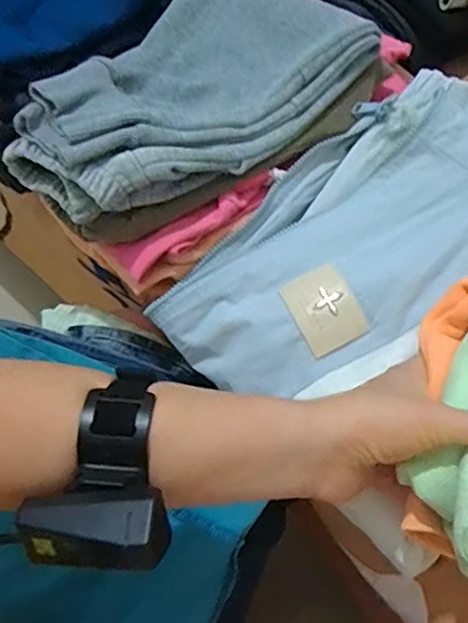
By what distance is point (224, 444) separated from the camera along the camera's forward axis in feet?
0.993

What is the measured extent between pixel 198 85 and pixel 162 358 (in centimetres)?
23.6

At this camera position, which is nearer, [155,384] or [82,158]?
[155,384]

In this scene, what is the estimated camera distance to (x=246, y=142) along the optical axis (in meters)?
0.468

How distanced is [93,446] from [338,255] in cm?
23.0

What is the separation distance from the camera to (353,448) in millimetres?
301

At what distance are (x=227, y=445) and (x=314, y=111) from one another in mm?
303

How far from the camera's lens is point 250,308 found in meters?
0.433

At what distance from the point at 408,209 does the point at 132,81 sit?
0.244 meters

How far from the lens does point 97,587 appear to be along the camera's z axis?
1.391 ft

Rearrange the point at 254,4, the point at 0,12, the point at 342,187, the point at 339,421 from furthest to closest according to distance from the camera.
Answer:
the point at 0,12, the point at 254,4, the point at 342,187, the point at 339,421

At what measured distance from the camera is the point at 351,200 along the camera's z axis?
1.529 ft

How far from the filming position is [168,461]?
30.6cm

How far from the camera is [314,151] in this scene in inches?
19.45

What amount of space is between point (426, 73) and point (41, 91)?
0.313 meters

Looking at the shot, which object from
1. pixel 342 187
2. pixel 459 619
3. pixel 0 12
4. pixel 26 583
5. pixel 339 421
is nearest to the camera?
pixel 339 421

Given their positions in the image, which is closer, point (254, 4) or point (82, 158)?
point (82, 158)

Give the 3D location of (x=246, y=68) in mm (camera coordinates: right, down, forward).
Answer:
(12, -211, 523)

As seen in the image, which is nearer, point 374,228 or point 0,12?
point 374,228

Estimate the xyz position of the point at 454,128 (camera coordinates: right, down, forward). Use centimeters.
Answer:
(16.9, -13.9, 44.7)

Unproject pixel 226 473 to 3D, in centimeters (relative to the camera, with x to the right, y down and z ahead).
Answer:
(-0.3, 8.5, 30.7)

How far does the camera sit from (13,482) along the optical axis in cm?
30.2

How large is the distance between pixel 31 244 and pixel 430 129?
694 mm
